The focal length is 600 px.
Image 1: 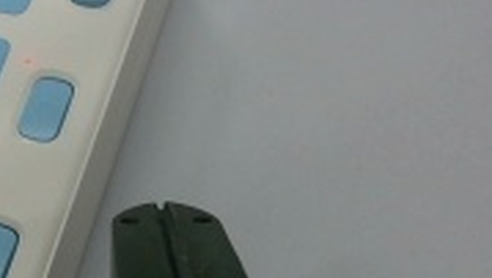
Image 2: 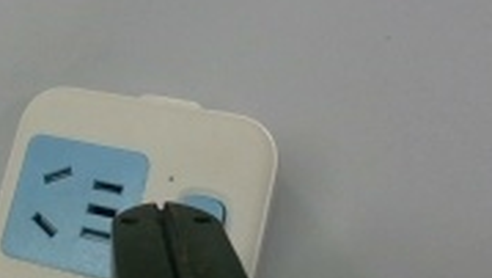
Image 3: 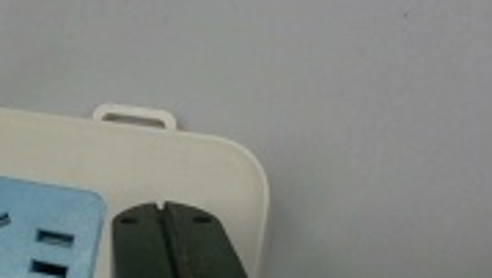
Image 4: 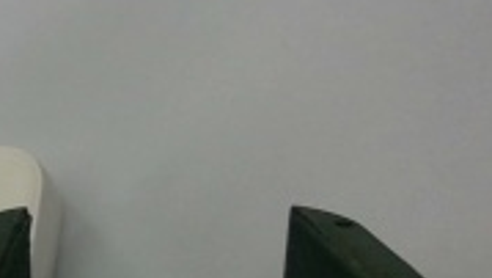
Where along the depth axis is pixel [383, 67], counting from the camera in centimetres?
roughly 22.0 centimeters

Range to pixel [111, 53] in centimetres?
roughly 21.7 centimeters

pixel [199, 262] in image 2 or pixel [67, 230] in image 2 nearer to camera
pixel [199, 262] in image 2

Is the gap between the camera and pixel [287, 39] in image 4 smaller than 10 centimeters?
no

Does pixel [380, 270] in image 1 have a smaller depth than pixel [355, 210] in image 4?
yes

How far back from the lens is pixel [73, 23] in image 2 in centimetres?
roughly 20.1 centimeters

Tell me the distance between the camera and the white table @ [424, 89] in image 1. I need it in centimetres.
roughly 19.5 centimeters

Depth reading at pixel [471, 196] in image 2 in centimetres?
roughly 18.0 centimeters

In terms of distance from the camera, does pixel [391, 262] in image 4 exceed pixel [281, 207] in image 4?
no

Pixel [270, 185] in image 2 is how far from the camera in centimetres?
roughly 15.3 centimeters

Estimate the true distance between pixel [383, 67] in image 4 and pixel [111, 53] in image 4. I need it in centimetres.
roughly 9.4 centimeters

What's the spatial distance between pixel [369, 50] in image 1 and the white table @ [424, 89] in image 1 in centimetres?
roughly 2.0 centimeters

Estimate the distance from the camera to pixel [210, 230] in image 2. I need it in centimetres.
roughly 10.9 centimeters

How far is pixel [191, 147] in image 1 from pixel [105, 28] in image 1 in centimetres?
roughly 4.3 centimeters

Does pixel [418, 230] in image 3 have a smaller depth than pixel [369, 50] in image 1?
yes

